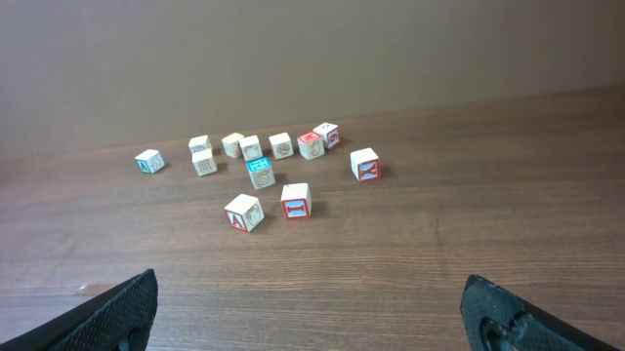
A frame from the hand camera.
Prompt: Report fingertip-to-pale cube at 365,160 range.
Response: 0.317 metres.

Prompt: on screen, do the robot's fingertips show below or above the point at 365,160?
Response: Below.

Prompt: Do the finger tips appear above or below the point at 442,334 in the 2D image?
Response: Above.

